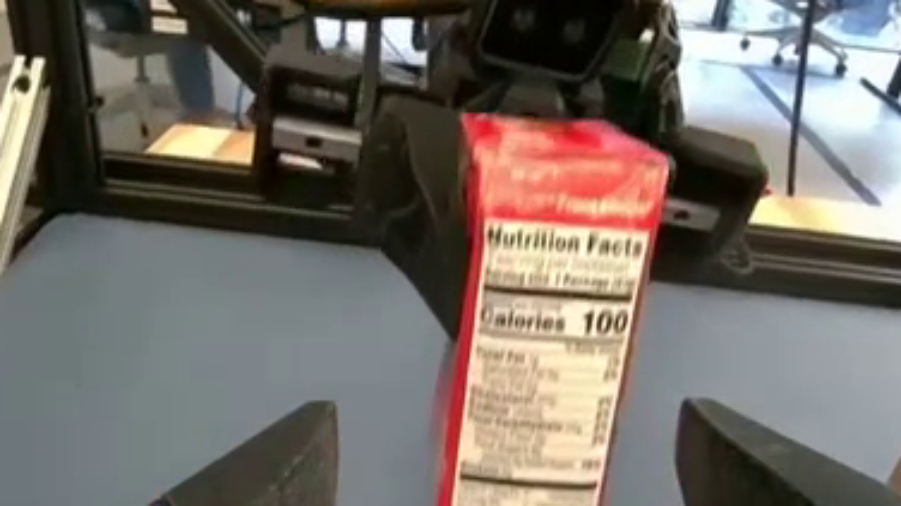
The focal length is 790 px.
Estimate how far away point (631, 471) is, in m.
0.378
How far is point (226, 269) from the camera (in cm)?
49.6
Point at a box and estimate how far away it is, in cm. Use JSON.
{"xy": [566, 181], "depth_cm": 15.4}
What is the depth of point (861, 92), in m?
4.078
